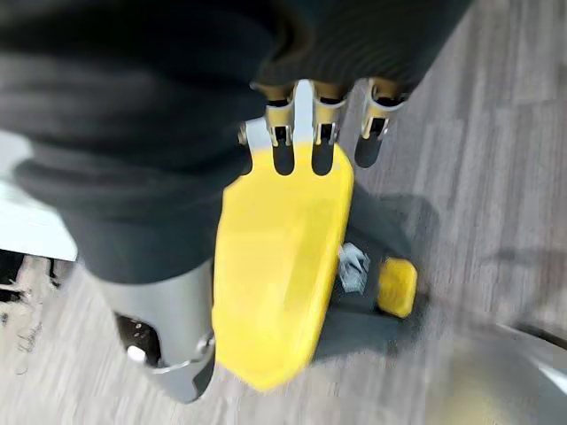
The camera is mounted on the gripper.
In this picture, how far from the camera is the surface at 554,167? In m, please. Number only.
0.509
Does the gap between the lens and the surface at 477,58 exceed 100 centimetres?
Nope.
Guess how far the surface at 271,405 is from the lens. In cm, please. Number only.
72.0
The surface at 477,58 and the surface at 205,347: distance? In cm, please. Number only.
86.7
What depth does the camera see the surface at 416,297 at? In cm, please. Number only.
58.3
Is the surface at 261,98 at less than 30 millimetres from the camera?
Nope.
